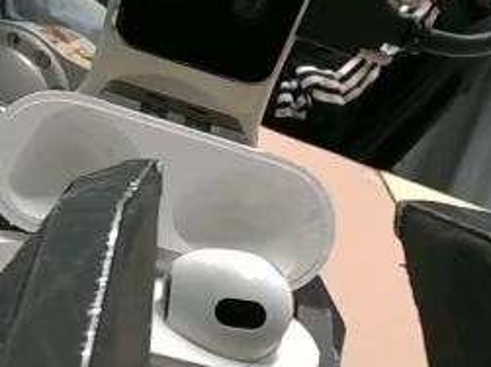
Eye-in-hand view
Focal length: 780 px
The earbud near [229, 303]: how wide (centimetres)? 1.9 centimetres.
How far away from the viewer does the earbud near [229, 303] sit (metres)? 0.110 metres.
